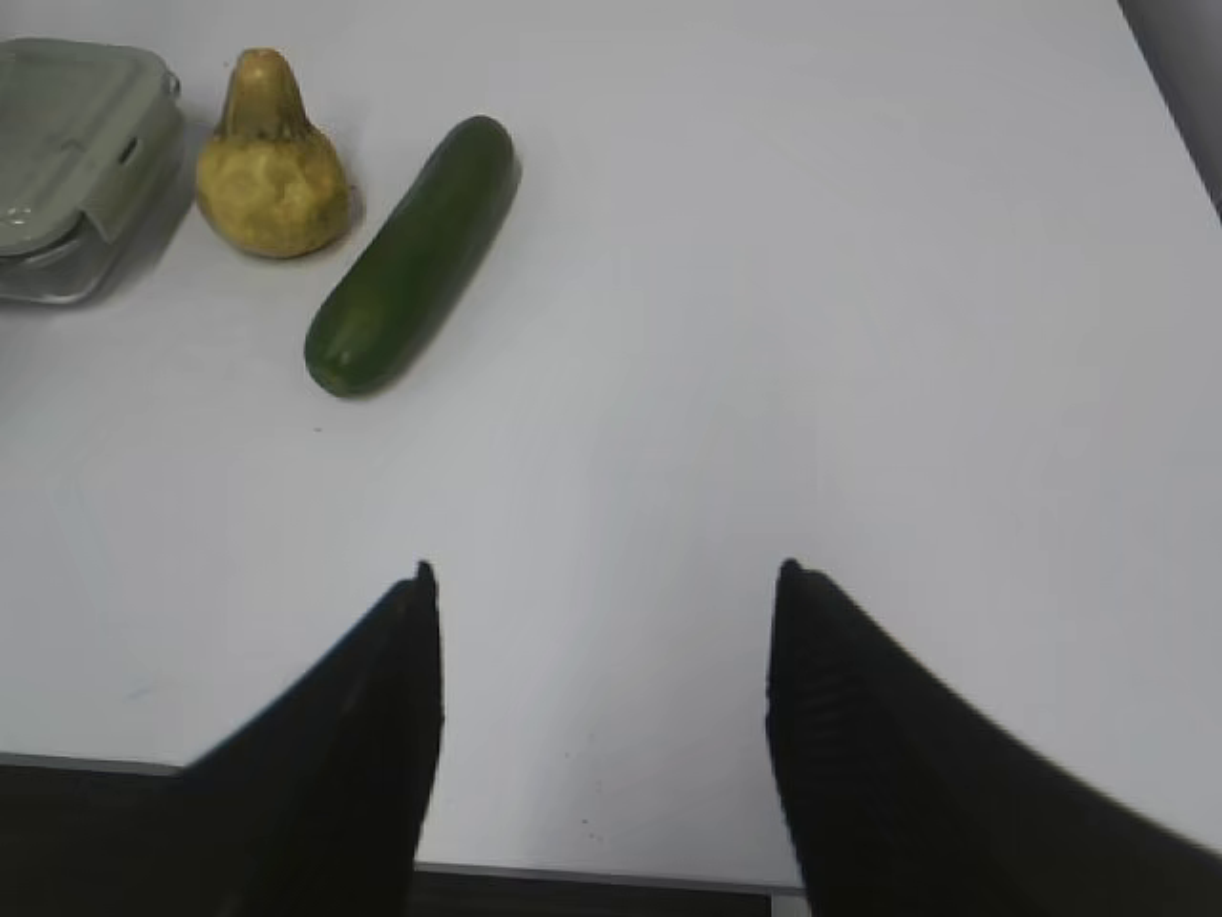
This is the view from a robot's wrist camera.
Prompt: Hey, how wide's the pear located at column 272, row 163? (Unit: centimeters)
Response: about 6.2 cm

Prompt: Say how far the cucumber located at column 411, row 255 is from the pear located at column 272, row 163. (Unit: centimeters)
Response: about 7.4 cm

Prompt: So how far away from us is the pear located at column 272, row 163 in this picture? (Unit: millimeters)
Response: about 415 mm

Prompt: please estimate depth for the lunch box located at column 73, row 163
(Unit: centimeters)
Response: about 40.9 cm

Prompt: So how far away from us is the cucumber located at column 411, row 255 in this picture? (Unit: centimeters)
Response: about 41.0 cm

